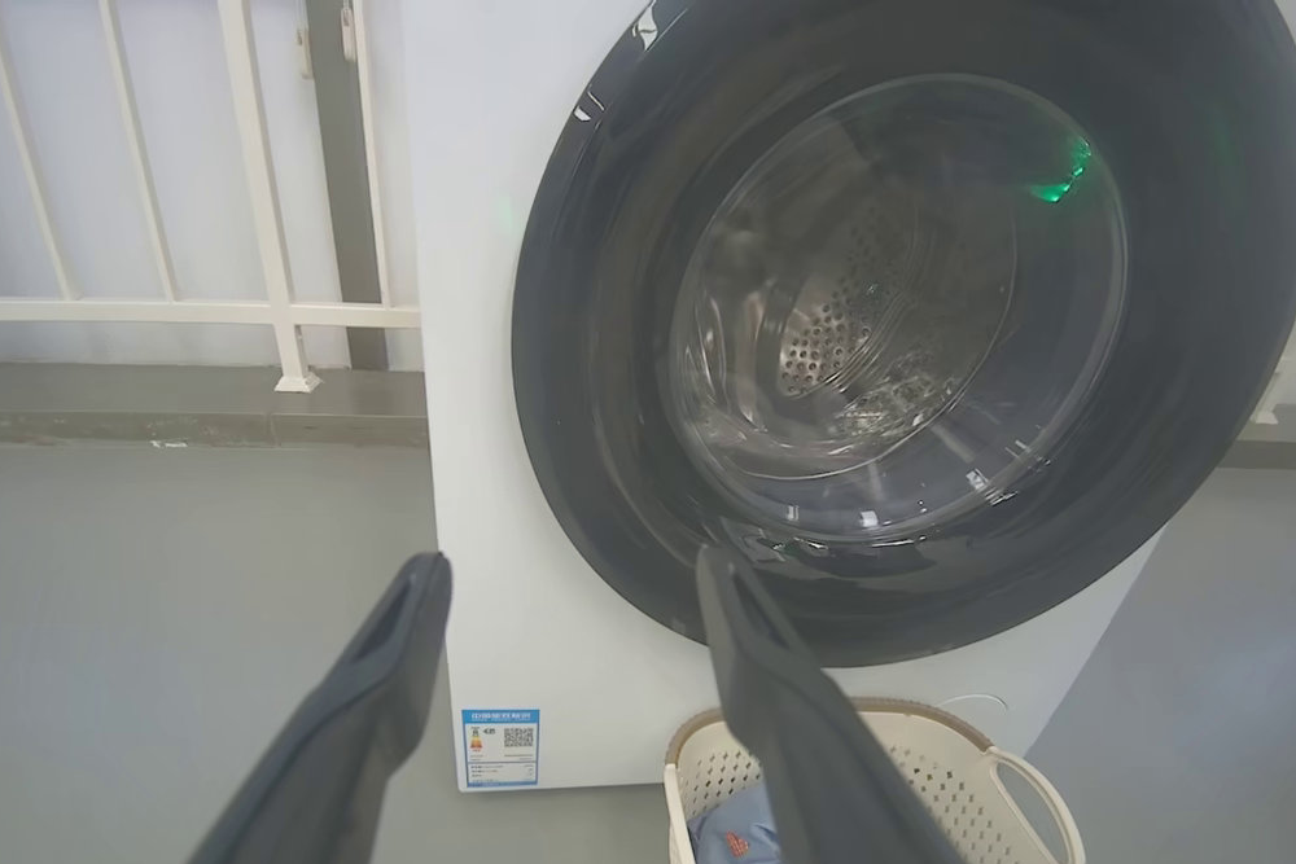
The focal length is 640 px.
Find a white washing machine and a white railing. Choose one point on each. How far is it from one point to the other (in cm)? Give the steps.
White washing machine: at (866, 250), depth ~ 41.7 cm
White railing: at (277, 312), depth ~ 99.2 cm
Gap in the image plane ~ 67.3 cm
Depth gap = 99.2 - 41.7 = 57.5 cm
Straight-line distance = sqrt(gap in the image plane**2 + depth gap**2) = sqrt(67.3**2 + 57.5**2) = 88.5 cm
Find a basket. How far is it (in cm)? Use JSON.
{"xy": [940, 749], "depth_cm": 54.0}
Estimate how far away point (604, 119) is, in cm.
30.0
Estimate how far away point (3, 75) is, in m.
0.806
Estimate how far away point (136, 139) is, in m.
0.876
